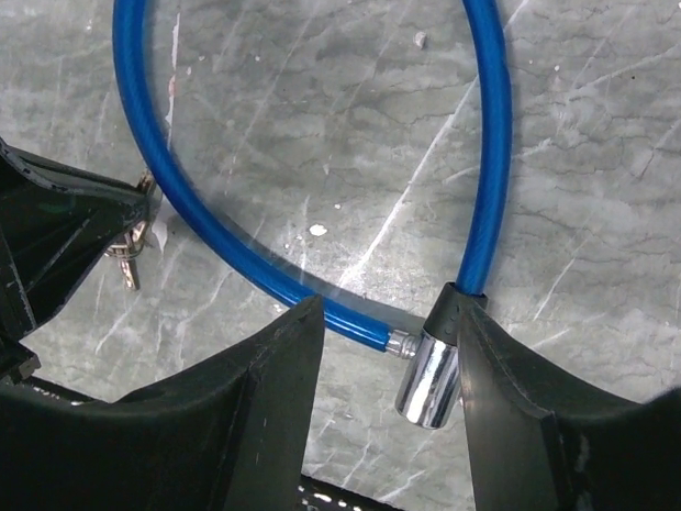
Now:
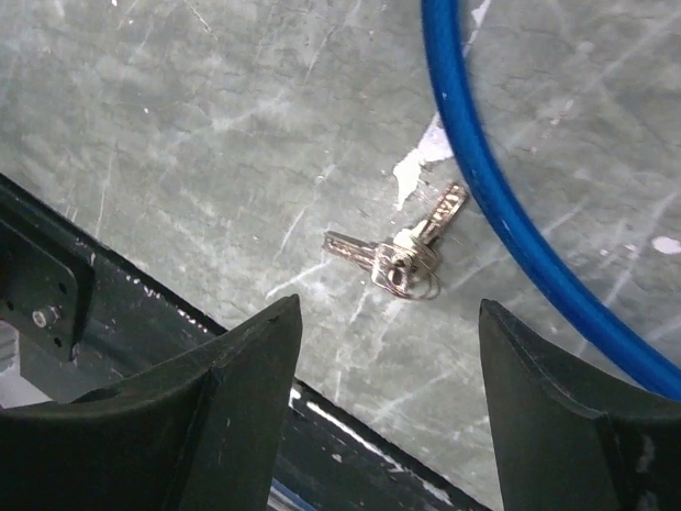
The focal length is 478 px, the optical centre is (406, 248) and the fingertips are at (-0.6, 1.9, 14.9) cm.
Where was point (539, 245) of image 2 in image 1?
[246, 256]
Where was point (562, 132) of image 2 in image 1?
[236, 177]
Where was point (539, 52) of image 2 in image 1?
[208, 132]
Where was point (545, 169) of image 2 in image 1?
[236, 202]
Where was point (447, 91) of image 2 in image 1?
[159, 169]
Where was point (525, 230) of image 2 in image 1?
[236, 250]
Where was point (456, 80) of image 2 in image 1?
[162, 159]
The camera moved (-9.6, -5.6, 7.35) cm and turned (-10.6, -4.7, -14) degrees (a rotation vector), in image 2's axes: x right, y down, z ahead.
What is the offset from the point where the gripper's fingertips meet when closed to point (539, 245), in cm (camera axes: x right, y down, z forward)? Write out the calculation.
Same point in image 1: (246, 256)
Lens distortion: small
Without the rotation = (246, 256) rotated by (10.6, 4.7, 14) degrees = (299, 134)
Shift in x = 299 - 539 = -240 px
Pixels from centre = 299 - 406 = -107 px
Depth = (focal length · move right - pixels from centre · move ahead) / shift = (478 · (-9.6) - (-107) · 7.35) / (-240) = (-4588.8 - (-786.45)) / (-240) = -3802.35 / (-240) = 15.8 cm
Right of the camera = (x - centre x) · depth / focal length = (539 - 406) · 15.8 / 478 = 4.4 cm
Down from the camera = (y - centre y) · depth / focal length = (245 - 248) · 15.8 / 478 = -0.1 cm
Offset = (right, down, depth) - fingertips = (4.4, -0.1, 15.8) - (-0.6, 1.9, 14.9) = (5.0, -2.0, 0.9) cm
Is that point where the fingertips would close? no
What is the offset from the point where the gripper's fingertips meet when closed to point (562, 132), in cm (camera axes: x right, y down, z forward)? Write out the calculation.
Same point in image 1: (236, 177)
Lens distortion: small
Without the rotation = (236, 177) rotated by (10.6, 4.7, 14) degrees = (305, 50)
Shift in x = 305 - 562 = -257 px
Pixels from centre = 305 - 406 = -101 px
Depth = (focal length · move right - pixels from centre · move ahead) / shift = (478 · (-9.6) - (-101) · 7.35) / (-257) = (-4588.8 - (-742.35)) / (-257) = -3846.45 / (-257) = 15.0 cm
Right of the camera = (x - centre x) · depth / focal length = (562 - 406) · 15.0 / 478 = 4.9 cm
Down from the camera = (y - centre y) · depth / focal length = (132 - 248) · 15.0 / 478 = -3.6 cm
Offset = (right, down, depth) - fingertips = (4.9, -3.6, 15.0) - (-0.6, 1.9, 14.9) = (5.5, -5.5, 0.1) cm
Is that point where the fingertips would close? no
